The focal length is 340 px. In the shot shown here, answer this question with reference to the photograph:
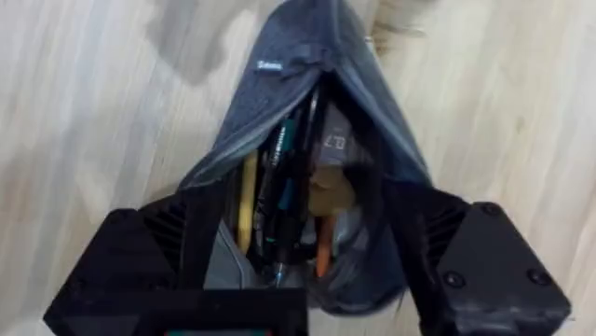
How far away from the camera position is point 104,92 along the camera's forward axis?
0.27m

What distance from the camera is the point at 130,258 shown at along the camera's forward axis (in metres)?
0.14

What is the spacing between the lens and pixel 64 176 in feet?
0.88

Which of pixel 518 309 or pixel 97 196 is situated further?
pixel 97 196

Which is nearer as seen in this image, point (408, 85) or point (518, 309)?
point (518, 309)

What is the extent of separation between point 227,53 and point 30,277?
0.24 metres

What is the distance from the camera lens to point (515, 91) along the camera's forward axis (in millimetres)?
287

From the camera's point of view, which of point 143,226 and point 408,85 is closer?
point 143,226

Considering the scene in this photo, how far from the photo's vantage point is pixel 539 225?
0.959 ft

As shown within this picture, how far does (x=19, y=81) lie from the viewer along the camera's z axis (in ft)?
0.86

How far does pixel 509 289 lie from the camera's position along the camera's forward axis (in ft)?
0.41

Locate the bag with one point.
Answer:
(308, 168)

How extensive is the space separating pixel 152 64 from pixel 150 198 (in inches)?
4.19

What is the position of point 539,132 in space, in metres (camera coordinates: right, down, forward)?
(0.202, -0.026, 0.289)

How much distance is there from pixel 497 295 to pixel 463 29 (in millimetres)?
234

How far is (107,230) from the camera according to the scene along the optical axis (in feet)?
0.51

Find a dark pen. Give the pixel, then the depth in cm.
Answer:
(283, 202), 24.0 cm

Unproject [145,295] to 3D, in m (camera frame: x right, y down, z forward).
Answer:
(-0.055, 0.047, 0.120)

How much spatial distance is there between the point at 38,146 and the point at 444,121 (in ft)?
1.07
